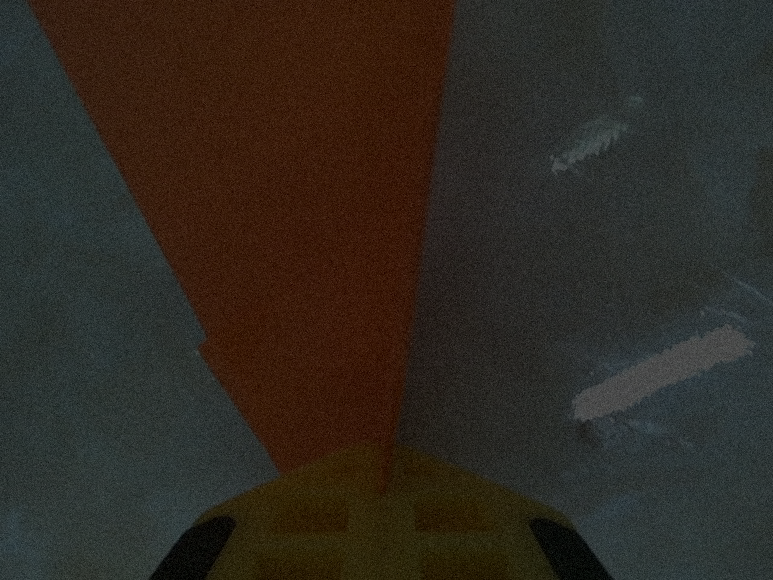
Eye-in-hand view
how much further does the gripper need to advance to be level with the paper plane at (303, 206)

28 mm

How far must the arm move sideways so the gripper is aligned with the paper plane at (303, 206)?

17 mm left

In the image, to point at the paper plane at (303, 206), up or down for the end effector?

Up

